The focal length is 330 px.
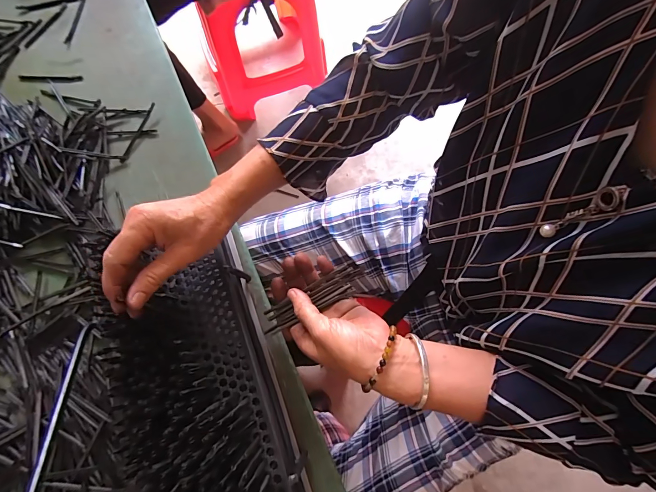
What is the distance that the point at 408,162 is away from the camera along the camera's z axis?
47.65 inches

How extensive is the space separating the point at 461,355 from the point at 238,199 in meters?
0.251

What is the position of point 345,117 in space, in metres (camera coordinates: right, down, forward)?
(0.018, -0.128, 0.335)

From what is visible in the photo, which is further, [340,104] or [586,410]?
[340,104]

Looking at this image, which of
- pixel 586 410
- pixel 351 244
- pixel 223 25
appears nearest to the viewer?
pixel 586 410

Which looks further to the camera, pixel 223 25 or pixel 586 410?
pixel 223 25

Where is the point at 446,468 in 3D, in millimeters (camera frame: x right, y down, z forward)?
(157, 295, 437)

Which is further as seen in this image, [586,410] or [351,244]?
[351,244]

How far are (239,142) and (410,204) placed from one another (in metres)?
0.905

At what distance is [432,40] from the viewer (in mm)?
273

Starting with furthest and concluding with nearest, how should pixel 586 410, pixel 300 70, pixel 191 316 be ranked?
1. pixel 300 70
2. pixel 191 316
3. pixel 586 410

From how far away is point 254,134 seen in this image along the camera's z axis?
1231 millimetres

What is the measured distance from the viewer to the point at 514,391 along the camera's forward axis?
279 millimetres

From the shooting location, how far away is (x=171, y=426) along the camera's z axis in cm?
29.2

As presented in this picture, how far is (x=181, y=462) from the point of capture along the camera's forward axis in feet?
0.936

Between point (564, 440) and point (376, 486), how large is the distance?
0.929 ft

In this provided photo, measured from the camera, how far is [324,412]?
81.6cm

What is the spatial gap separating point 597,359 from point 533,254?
7.9cm

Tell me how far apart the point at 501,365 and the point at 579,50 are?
0.791ft

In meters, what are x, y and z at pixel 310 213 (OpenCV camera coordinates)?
(-0.028, -0.052, 0.539)

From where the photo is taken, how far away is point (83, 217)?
18.69 inches

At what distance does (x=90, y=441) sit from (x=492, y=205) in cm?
51.0

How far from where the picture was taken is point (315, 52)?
113.2 centimetres
